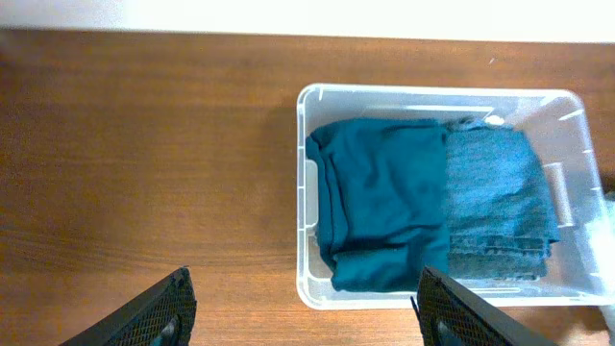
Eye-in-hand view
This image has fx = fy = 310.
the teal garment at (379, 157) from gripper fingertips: 35.6 centimetres
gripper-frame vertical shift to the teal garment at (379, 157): 9.7 centimetres down
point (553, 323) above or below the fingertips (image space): below
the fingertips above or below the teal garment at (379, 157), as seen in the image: below
